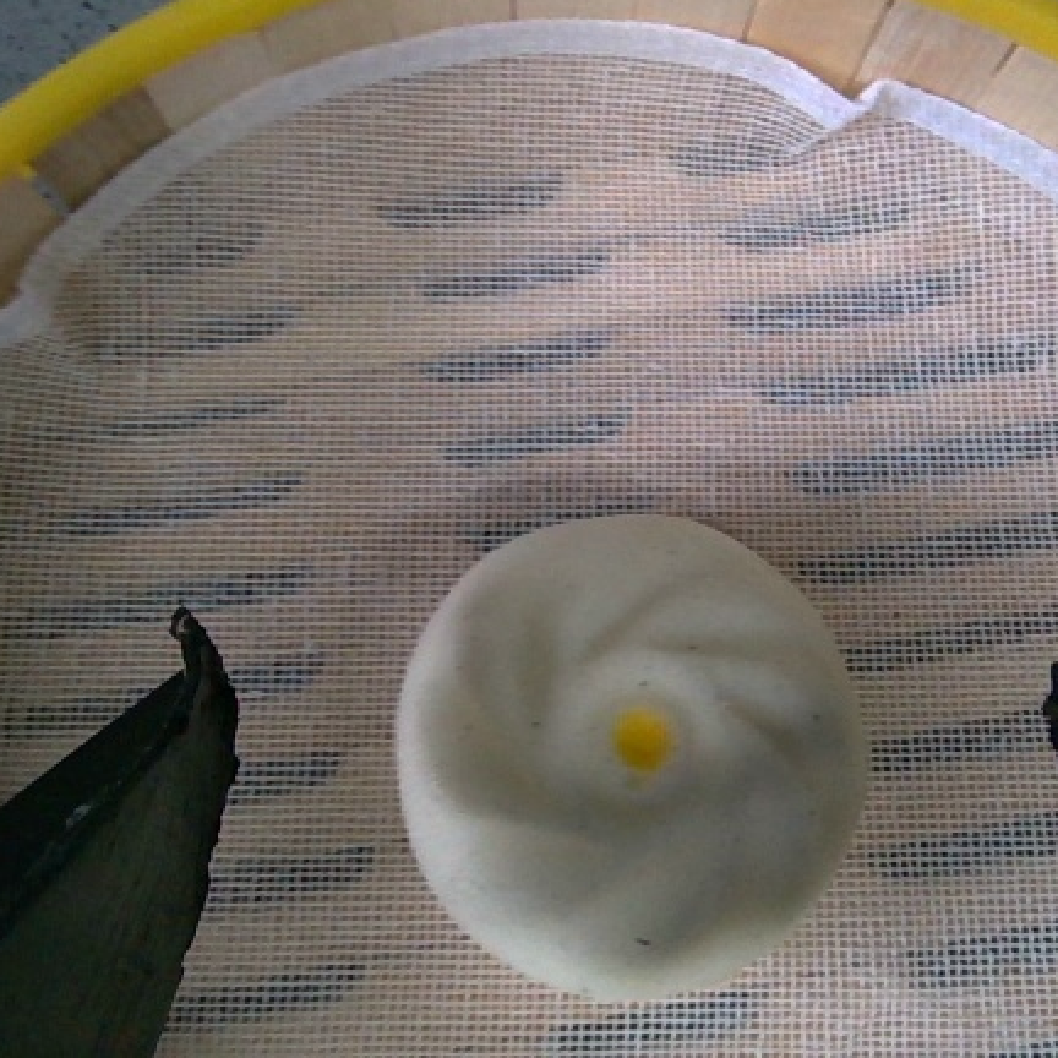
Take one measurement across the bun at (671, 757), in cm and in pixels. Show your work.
Physical size ≈ 5.1 cm
Opposite edges: (400, 757), (865, 757)
Size in pixels = 865 - 400 = 465 px
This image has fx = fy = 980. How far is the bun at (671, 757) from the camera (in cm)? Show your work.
Depth = focal length · physical size / size in pixels = 980 · 5.1 / 465 = 10.7 cm
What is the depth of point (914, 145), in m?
0.14
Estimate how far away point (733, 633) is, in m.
0.11
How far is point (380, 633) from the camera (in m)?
0.14
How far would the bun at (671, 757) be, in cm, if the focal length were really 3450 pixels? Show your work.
Depth = focal length · physical size / size in pixels = 3450 · 5.1 / 465 = 37.8 cm
